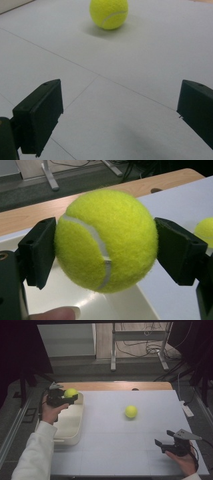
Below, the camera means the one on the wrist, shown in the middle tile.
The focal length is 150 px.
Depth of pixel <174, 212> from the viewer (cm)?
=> I'd say 40.4 centimeters.
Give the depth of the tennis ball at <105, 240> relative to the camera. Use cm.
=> 6.2 centimeters from the camera.
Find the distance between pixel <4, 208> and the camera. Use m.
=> It's about 1.206 meters away.
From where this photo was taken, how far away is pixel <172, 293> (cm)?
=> I'd say 26.6 centimeters.
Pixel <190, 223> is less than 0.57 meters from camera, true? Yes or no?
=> yes
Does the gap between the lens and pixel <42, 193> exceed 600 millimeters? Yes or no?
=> yes
